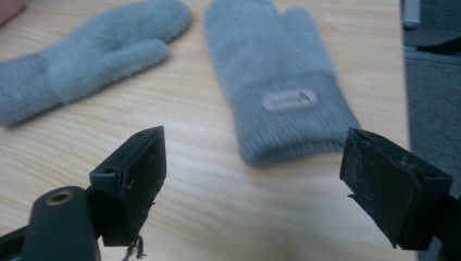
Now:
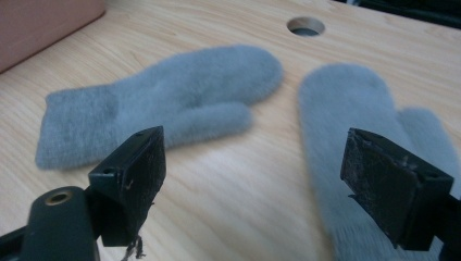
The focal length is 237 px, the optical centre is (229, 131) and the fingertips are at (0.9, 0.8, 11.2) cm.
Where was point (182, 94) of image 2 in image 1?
[101, 41]
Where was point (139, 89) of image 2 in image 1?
[64, 48]
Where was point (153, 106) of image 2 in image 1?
[78, 55]
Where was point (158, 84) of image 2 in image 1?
[80, 40]
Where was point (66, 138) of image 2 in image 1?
[3, 93]
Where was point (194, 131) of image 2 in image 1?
[117, 65]
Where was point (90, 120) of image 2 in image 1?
[22, 76]
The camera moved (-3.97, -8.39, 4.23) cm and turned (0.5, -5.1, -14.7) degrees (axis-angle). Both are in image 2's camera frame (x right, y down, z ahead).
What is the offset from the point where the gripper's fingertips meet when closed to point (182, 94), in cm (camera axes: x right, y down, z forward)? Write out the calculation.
Same point in image 1: (101, 41)
Lens distortion: small
Without the rotation = (101, 41) rotated by (-0.5, 5.1, 14.7) degrees = (152, 21)
Parallax in y = 21 - 94 = -73 px
Pixels from centre = 21 - 131 = -110 px
Depth = (focal length * move down - pixels from centre * move ahead) / parallax = (237 * (-8.39) - (-110) * 4.23) / (-73) = (-1988.43 - (-465.3)) / (-73) = -1523.13 / (-73) = 20.9 cm
Right of the camera = (x - centre x) * depth / focal length = (182 - 229) * 20.9 / 237 = -4.1 cm
Down from the camera = (y - centre y) * depth / focal length = (94 - 131) * 20.9 / 237 = -3.3 cm
Offset = (right, down, depth) - fingertips = (-4.1, -3.3, 20.9) - (0.9, 0.8, 11.2) = (-5.0, -4.1, 9.7) cm
Is that point where the fingertips would close? no
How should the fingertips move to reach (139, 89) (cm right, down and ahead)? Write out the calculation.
Same point in image 1: (64, 48)
Lens distortion: small
Without the rotation = (64, 48) rotated by (-0.5, 5.1, 14.7) degrees = (118, 20)
Parallax in y = 20 - 89 = -69 px
Pixels from centre = 20 - 131 = -111 px
Depth = (focal length * move down - pixels from centre * move ahead) / parallax = (237 * (-8.39) - (-111) * 4.23) / (-69) = (-1988.43 - (-469.53)) / (-69) = -1518.9 / (-69) = 22.0 cm
Right of the camera = (x - centre x) * depth / focal length = (139 - 229) * 22.0 / 237 = -8.4 cm
Down from the camera = (y - centre y) * depth / focal length = (89 - 131) * 22.0 / 237 = -3.9 cm
Offset = (right, down, depth) - fingertips = (-8.4, -3.9, 22.0) - (0.9, 0.8, 11.2) = (-9.3, -4.7, 10.8) cm
Is that point where the fingertips would close? no
